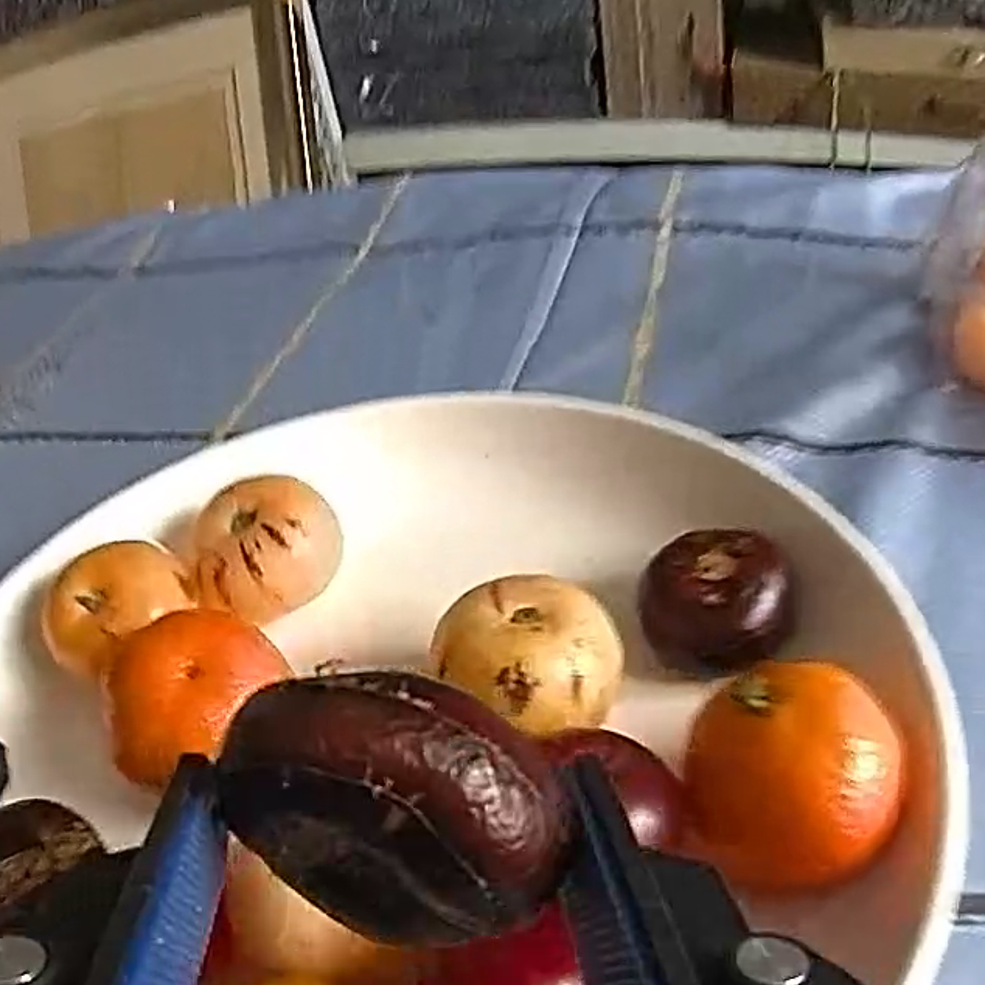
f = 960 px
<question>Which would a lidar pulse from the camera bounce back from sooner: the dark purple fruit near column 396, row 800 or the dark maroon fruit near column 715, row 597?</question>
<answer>the dark purple fruit</answer>
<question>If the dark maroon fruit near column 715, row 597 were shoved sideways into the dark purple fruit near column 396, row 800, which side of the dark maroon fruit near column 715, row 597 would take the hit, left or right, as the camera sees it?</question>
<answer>left</answer>
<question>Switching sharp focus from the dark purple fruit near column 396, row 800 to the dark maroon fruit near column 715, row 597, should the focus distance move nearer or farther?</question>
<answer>farther</answer>
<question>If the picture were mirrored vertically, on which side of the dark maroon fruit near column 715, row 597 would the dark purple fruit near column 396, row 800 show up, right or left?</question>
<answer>left</answer>
